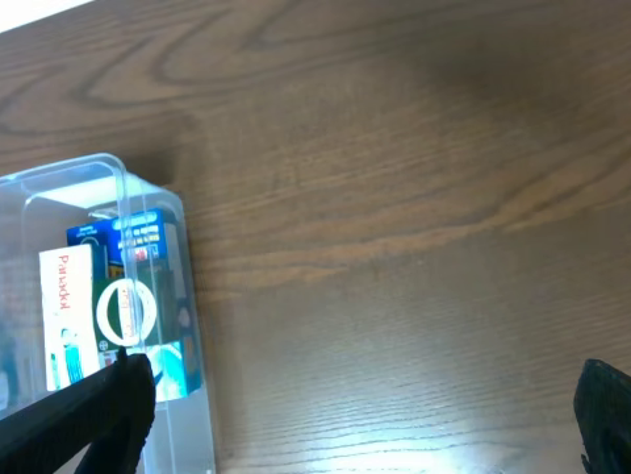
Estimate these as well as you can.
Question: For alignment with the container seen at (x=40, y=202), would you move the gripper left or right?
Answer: left

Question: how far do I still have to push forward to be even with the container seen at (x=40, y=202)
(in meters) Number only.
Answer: 0.283

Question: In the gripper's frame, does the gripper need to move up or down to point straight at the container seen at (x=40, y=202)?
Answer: down

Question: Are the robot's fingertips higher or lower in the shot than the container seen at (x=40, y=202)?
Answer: lower

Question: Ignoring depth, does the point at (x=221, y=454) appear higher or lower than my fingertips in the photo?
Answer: lower

